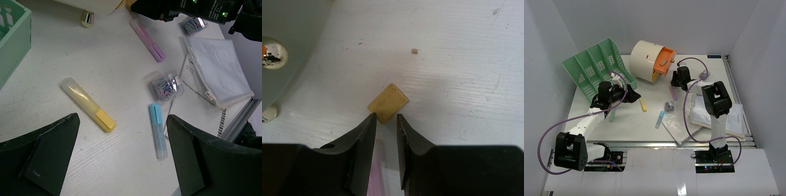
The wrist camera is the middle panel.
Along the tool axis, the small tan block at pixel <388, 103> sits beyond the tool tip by 0.012 m.
